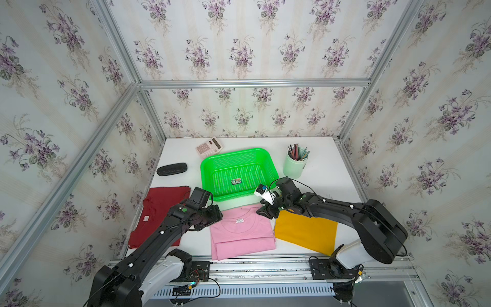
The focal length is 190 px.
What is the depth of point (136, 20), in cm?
77.5
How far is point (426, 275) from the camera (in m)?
0.71
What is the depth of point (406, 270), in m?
0.76
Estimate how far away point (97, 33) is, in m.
0.73
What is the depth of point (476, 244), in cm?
56.4
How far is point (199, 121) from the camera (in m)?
1.18
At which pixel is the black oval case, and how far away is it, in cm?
(173, 168), 103.7 cm
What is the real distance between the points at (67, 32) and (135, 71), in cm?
30.7
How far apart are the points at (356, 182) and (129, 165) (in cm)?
120.1
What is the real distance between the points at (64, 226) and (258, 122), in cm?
98.8
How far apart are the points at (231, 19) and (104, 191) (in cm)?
89.2
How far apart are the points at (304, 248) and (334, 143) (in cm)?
70.6
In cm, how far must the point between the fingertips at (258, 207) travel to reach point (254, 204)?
7.0
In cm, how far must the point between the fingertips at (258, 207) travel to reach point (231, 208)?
14.4
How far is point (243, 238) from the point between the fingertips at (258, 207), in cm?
14.8
